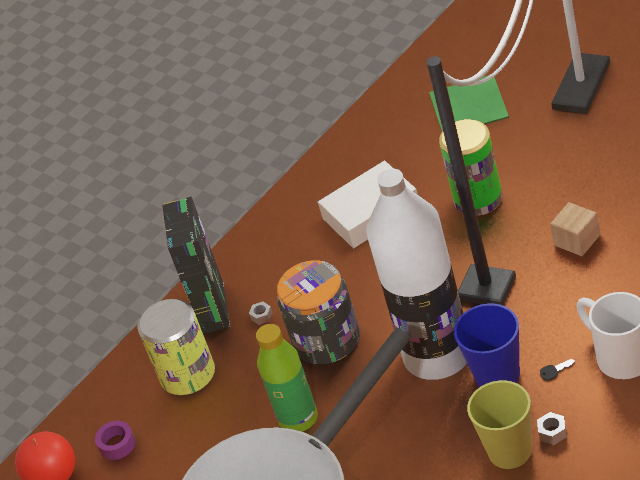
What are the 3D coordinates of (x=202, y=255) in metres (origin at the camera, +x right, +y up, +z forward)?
(-0.148, -0.020, 2.559)

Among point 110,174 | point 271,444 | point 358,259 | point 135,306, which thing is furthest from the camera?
point 110,174

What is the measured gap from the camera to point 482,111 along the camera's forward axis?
2835 mm

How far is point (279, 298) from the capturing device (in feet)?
8.272

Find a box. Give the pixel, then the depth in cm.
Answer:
(195,264), 256.8 cm

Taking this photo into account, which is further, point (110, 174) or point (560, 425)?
point (110, 174)

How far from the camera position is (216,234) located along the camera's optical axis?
4.128 metres

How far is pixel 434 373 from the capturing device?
2.509 meters

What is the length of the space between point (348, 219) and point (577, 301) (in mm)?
337

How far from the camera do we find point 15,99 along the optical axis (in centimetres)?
457.7

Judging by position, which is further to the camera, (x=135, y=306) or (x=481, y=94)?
(x=135, y=306)

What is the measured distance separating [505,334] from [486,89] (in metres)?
0.504

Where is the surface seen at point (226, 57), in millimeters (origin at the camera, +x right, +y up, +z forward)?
(-208, 407, 4517)

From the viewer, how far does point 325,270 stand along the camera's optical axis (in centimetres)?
253.5

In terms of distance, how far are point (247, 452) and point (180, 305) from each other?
0.246 metres

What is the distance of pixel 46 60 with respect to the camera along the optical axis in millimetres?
4651

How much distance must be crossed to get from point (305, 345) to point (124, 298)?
155.4cm

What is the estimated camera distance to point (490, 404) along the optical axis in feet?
7.856
